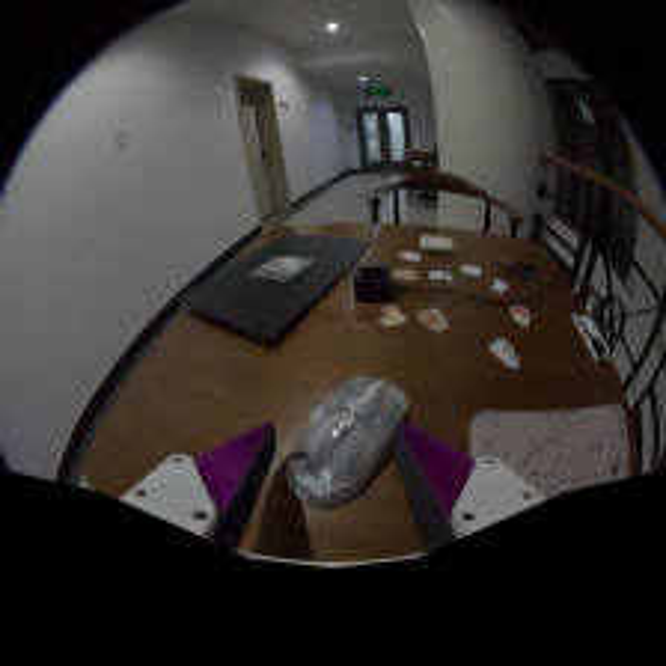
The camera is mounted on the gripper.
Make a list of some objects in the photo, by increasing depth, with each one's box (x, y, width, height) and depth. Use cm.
1. small sticker: [488, 339, 32, 30]; 26.1 cm
2. small sticker: [511, 306, 21, 21]; 29.8 cm
3. small sticker: [416, 309, 33, 24]; 31.3 cm
4. small sticker: [378, 306, 29, 21]; 32.7 cm
5. black power adapter: [354, 268, 41, 35]; 34.2 cm
6. black laptop: [181, 235, 191, 110]; 38.0 cm
7. white small box: [419, 235, 36, 21]; 45.9 cm
8. wooden chair: [366, 172, 157, 66]; 106.2 cm

